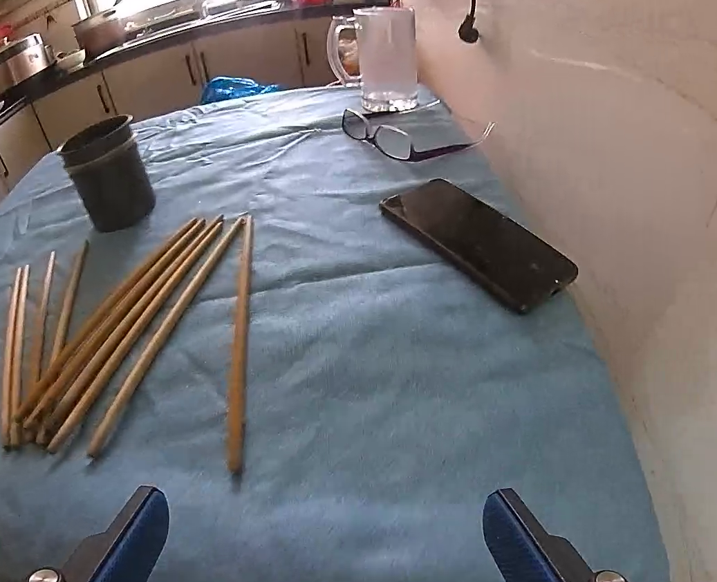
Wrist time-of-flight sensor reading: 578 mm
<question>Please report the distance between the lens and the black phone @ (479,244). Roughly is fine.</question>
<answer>32 cm</answer>
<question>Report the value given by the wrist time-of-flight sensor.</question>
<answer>The wrist time-of-flight sensor reads 578 mm.</answer>
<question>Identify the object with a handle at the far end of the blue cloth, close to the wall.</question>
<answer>A clear glass mug</answer>
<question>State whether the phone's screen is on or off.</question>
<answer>Off</answer>
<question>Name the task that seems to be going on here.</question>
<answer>Gathering wooden sticks, perhaps into the cup</answer>
